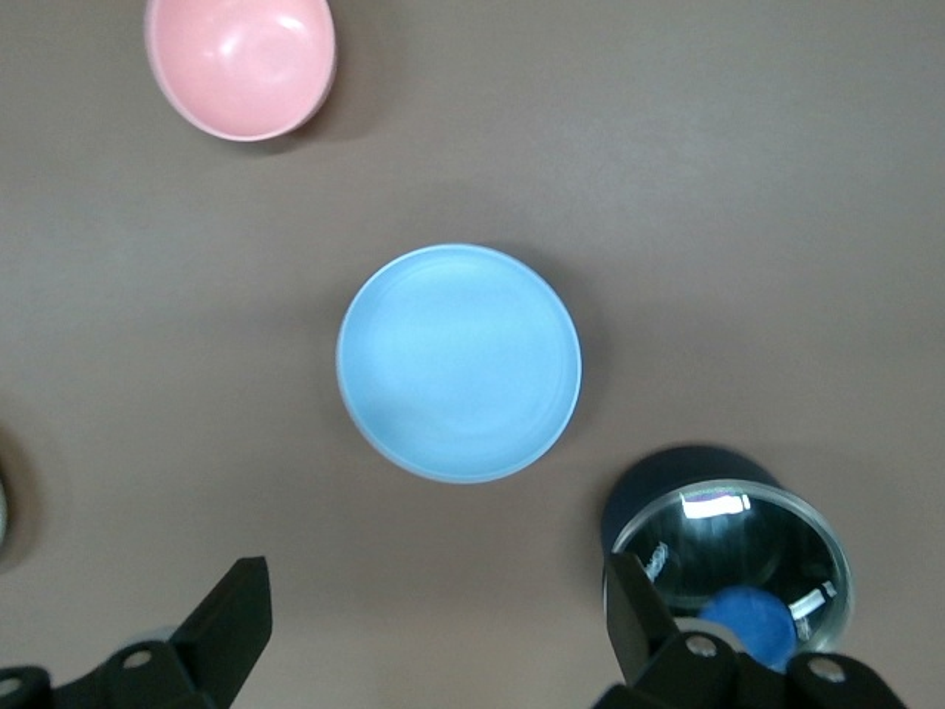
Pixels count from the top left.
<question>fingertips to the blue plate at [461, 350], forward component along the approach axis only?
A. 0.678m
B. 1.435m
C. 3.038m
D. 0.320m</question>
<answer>D</answer>
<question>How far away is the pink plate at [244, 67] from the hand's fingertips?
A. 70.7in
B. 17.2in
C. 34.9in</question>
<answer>B</answer>
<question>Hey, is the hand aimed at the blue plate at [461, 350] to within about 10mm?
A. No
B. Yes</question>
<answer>A</answer>
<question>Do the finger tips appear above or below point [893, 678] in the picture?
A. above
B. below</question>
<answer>A</answer>
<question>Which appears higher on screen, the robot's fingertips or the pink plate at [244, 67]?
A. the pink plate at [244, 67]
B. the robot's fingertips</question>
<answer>A</answer>
